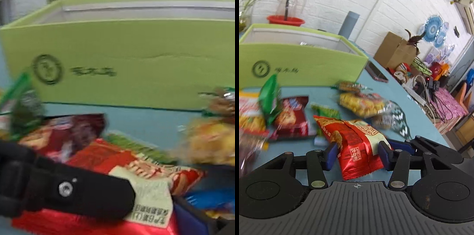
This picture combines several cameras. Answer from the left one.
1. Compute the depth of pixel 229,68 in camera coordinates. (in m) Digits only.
0.281
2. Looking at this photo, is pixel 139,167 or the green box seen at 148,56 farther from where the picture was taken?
green box seen at 148,56
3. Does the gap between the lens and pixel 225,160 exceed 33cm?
No.
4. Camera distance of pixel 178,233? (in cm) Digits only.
11.5
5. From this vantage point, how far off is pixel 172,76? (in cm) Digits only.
30.3
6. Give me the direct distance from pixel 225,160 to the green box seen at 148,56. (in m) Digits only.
0.142
